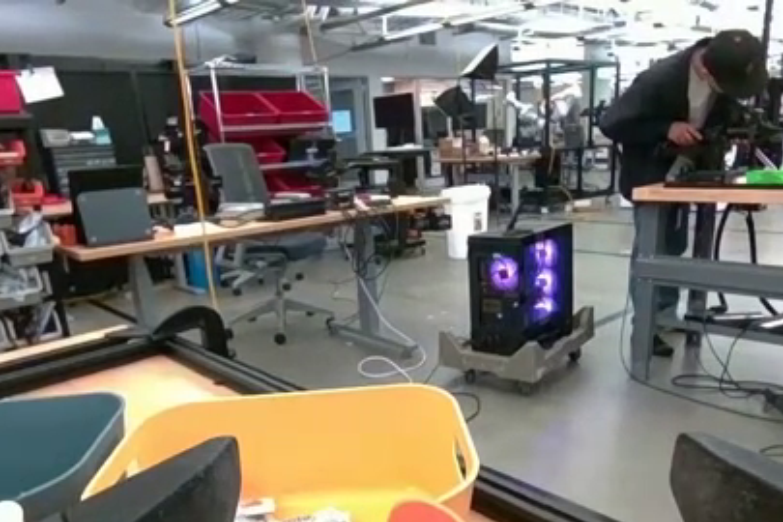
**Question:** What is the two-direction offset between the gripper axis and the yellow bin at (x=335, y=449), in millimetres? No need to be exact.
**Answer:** 51 mm left, then 165 mm down

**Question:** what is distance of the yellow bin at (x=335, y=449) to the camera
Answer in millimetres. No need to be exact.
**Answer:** approx. 443 mm

